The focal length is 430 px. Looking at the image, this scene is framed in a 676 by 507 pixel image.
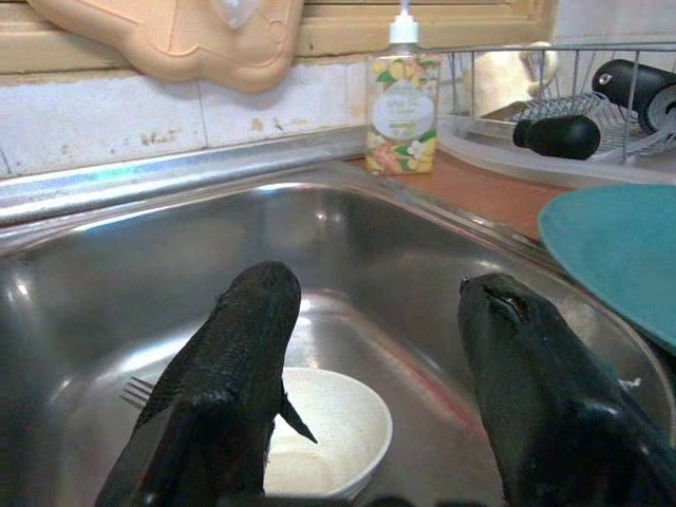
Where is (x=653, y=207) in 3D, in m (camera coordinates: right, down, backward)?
(0.208, -0.033, -0.284)

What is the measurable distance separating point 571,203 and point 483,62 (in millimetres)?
325

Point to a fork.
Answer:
[134, 391]

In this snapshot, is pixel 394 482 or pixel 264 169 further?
pixel 264 169

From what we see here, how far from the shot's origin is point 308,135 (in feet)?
1.695

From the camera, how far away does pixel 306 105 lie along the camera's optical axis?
0.512m

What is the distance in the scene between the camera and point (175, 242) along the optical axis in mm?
391

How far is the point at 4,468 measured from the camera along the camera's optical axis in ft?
0.882

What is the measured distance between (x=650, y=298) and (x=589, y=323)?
0.032m

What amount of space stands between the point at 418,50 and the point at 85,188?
13.65 inches

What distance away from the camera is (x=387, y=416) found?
1.045ft

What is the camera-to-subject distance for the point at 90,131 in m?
0.408

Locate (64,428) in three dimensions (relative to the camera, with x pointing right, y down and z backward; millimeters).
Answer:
(-215, 133, -328)

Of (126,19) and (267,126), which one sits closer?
(126,19)

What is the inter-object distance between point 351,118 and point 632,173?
31.8 cm

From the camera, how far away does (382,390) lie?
1.256 feet

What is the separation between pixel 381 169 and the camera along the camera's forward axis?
0.461m

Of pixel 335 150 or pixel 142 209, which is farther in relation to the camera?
pixel 335 150
